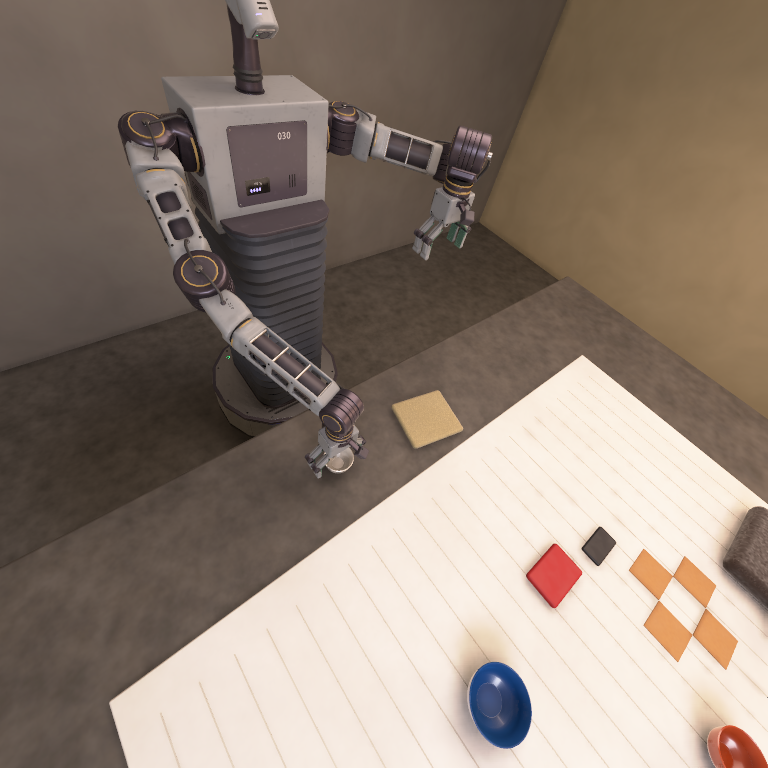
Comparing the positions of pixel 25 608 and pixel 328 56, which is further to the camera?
pixel 328 56

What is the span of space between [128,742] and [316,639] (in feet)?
1.10

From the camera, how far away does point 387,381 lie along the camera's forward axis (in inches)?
46.53

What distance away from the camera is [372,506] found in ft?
3.06

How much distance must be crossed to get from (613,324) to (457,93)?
1845 millimetres

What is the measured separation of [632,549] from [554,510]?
0.22 meters

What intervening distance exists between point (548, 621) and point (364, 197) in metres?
2.48

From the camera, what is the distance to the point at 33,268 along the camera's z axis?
158.1 centimetres

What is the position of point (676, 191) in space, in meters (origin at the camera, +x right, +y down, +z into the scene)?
(1.873, -1.233, 2.297)

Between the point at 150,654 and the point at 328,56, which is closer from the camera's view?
the point at 150,654

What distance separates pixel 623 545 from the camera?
38.35 inches

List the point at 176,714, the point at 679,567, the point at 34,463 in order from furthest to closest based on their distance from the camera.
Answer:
the point at 34,463
the point at 679,567
the point at 176,714

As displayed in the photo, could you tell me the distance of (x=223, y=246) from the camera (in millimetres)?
1058

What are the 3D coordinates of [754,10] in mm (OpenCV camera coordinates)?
(1846, -1861, 1787)

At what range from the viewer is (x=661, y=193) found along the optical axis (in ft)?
7.74

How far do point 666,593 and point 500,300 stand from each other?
2.27 m

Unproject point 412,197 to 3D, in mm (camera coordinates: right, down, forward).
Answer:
(216, -1414, 2721)

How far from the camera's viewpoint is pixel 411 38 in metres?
1.89

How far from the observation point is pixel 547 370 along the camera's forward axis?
1338 mm

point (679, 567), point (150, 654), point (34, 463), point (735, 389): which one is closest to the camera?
point (150, 654)

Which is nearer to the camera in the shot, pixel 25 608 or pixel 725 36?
pixel 25 608

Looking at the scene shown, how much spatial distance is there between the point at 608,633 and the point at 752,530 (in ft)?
1.87

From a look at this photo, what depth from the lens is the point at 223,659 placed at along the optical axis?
69.9 centimetres
